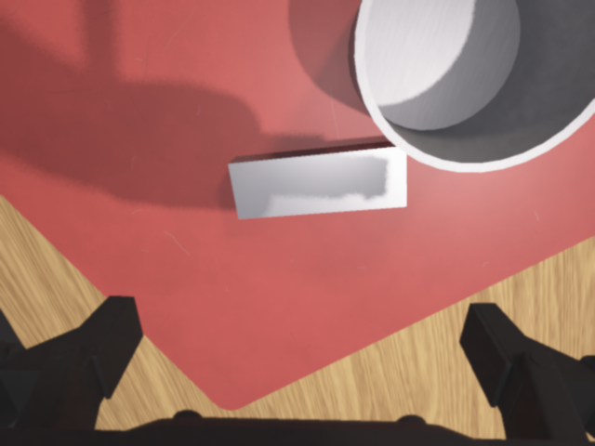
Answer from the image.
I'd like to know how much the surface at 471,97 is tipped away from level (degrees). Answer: approx. 0 degrees
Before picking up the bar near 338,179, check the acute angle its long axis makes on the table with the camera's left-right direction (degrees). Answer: approx. 7 degrees
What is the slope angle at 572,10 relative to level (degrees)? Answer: approx. 90 degrees
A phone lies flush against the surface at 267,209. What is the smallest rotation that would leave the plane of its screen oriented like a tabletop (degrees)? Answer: approx. 0 degrees
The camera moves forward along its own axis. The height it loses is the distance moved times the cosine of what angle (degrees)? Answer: approx. 24 degrees
